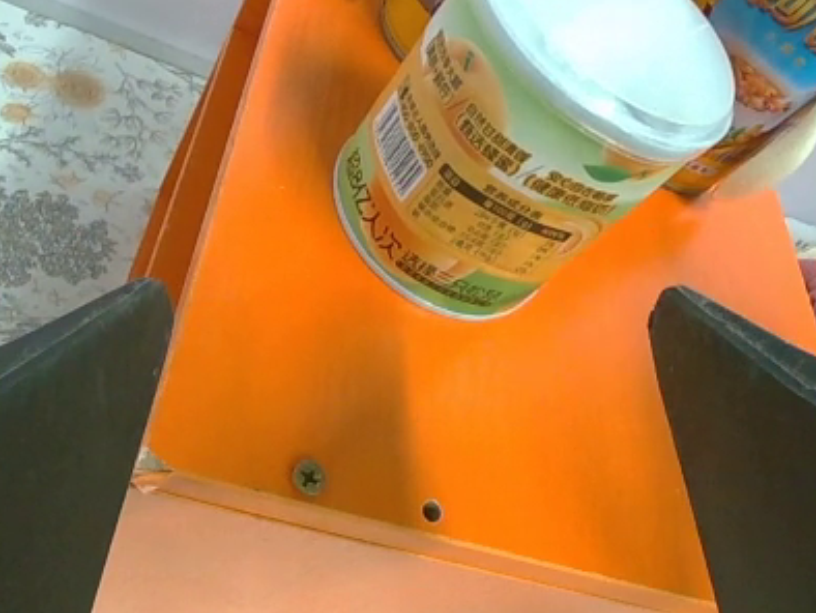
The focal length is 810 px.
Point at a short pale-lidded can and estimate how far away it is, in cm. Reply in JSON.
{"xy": [566, 77], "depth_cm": 17.0}
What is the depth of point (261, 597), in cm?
22.4
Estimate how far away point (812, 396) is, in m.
0.090
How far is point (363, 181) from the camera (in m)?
0.221
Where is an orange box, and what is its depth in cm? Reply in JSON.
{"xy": [520, 419], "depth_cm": 22.0}
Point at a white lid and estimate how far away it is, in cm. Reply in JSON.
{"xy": [603, 34], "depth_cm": 18.2}
